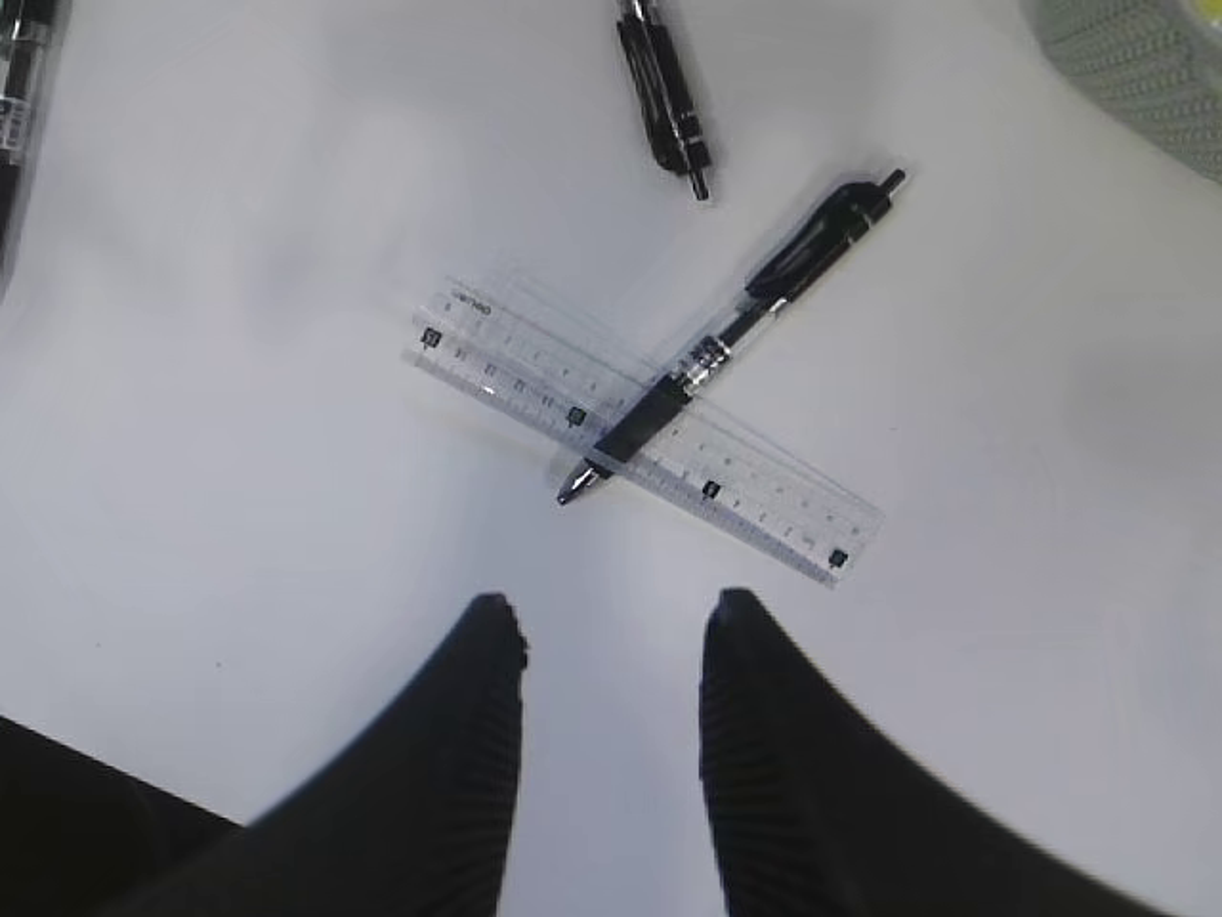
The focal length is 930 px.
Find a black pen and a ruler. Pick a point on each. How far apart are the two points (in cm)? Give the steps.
Black pen: pixel (854, 209), depth: about 28.3 cm
Ruler: pixel (499, 348), depth: about 28.5 cm
Gap across the image: about 11.5 cm
Depth gap = 28.5 - 28.3 = 0.2 cm
Distance = sqrt(gap across the image^2 + depth gap^2) = sqrt(11.5^2 + 0.2^2) = 11.5 cm
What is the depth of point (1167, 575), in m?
0.310
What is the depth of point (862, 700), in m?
0.316
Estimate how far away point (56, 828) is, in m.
0.327
